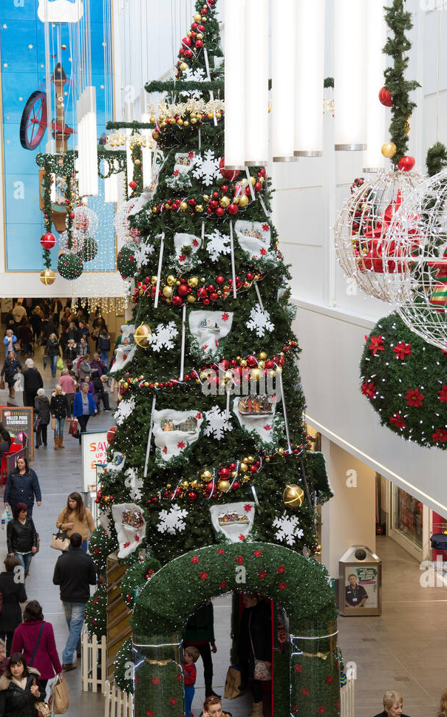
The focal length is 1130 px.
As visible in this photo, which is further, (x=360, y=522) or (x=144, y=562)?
(x=360, y=522)

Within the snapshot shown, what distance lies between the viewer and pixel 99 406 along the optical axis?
96.8ft

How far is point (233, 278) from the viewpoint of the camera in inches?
397

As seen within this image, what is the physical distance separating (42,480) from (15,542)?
745 centimetres

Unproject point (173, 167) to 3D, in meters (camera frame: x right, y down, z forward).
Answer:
(-0.44, -1.71, 10.25)

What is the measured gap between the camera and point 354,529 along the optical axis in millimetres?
15814

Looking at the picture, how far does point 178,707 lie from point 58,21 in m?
15.7

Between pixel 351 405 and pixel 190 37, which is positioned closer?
pixel 190 37

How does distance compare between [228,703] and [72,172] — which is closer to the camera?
[228,703]

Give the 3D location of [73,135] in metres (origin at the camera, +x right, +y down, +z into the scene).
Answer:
(-3.14, -4.66, 24.06)

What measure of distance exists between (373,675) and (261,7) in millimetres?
10039

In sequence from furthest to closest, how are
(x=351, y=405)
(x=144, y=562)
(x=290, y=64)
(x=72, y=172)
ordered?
(x=72, y=172) → (x=351, y=405) → (x=144, y=562) → (x=290, y=64)

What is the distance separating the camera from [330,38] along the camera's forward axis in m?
13.9

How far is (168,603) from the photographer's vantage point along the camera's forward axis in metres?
9.53

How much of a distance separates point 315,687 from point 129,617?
2250mm

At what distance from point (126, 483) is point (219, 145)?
3149 mm

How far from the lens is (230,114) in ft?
10.8

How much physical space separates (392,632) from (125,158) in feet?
24.0

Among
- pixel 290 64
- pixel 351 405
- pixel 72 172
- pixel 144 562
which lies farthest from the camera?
pixel 72 172

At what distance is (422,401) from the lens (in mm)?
7550

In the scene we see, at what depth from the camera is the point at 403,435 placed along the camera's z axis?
7.94 m

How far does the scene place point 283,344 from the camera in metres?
10.5

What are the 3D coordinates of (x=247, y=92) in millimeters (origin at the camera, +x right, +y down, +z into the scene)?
(70, -758, 3280)
